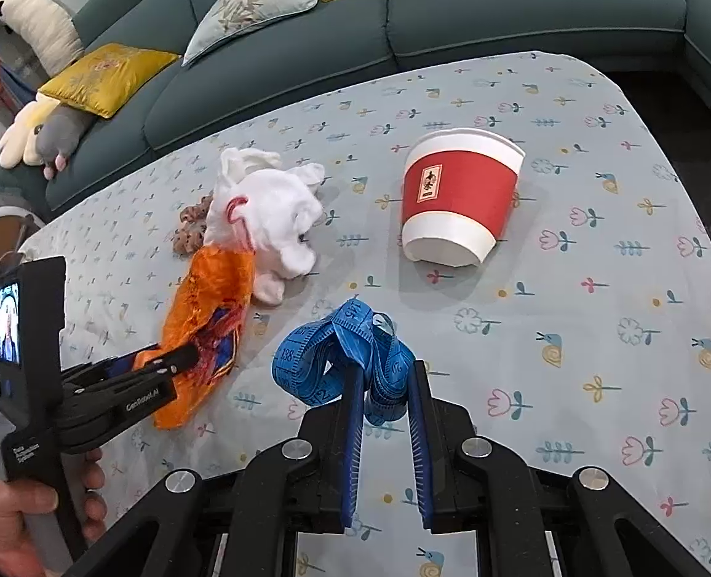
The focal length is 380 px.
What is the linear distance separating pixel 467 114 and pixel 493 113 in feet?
0.078

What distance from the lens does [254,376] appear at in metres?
0.253

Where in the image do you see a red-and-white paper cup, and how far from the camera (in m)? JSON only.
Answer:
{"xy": [460, 194], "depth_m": 0.216}

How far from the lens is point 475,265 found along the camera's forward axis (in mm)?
232

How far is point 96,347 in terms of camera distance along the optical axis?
1.138ft

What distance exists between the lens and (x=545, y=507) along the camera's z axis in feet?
0.196

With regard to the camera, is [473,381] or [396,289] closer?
[473,381]

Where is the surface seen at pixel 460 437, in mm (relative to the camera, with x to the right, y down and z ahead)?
(24, 34, 81)

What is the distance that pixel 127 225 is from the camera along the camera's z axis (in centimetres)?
44.5

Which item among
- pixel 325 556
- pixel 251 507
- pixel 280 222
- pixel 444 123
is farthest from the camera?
pixel 444 123

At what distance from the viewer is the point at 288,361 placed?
12.0cm

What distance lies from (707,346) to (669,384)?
36 mm

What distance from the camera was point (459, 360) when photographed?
207 millimetres

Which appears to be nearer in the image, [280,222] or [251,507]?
[251,507]

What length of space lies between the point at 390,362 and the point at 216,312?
0.174m

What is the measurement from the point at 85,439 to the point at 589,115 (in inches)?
16.47

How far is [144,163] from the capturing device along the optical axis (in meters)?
0.960

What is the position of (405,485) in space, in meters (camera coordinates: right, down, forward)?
(0.025, 0.105, 0.183)
